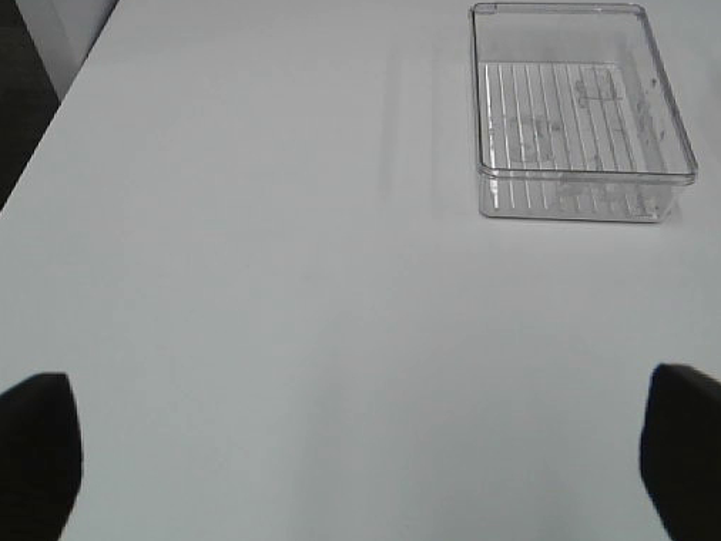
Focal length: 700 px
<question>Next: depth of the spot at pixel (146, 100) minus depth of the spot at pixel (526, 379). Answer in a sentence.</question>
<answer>The spot at pixel (146, 100) is farther by 15.2 cm.</answer>
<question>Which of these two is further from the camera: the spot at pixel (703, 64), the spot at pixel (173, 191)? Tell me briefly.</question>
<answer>Probably the spot at pixel (703, 64).</answer>
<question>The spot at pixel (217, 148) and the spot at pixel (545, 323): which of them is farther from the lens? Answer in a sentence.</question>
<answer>I think the spot at pixel (217, 148).</answer>
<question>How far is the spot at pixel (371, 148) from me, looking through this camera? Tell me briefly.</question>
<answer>Depth: 51.8 cm.</answer>
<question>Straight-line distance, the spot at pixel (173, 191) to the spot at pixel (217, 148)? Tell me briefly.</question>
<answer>About 5.0 cm, straight-line.</answer>
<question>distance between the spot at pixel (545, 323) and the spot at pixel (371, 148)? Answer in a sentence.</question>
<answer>It's about 18.5 cm.</answer>
